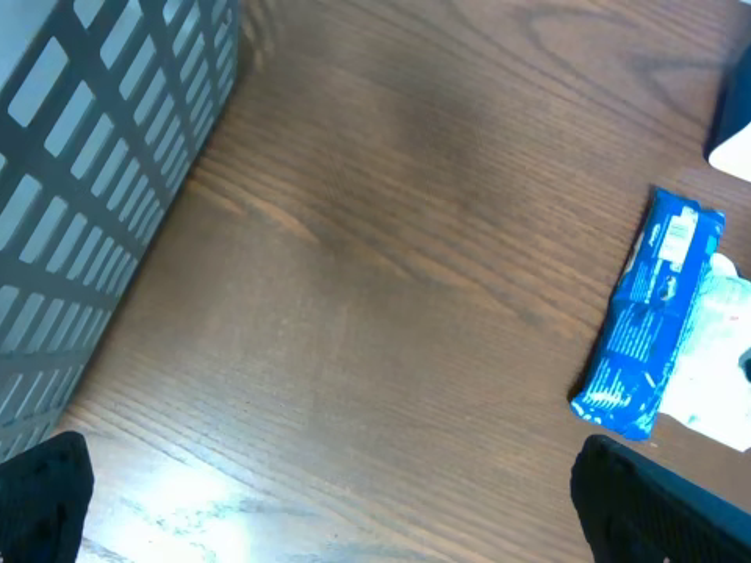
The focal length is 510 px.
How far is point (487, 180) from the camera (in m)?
0.405
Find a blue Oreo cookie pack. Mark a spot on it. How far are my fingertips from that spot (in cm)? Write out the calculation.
Where the fingertips would meet: pixel (323, 462), depth ≈ 9.5 cm
Blue Oreo cookie pack: pixel (618, 399), depth ≈ 36.0 cm
Ahead = object depth − fingertip depth = 36.0 − 9.5 = 26.5 cm
Right of the fingertips ≈ 20.8 cm
Down from the fingertips ≈ 5.0 cm
Distance = √(ahead² + right² + down²) = √(26.5² + 20.8² + 5.0²) = 34.1 cm
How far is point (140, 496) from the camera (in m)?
0.347
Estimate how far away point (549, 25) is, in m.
0.434
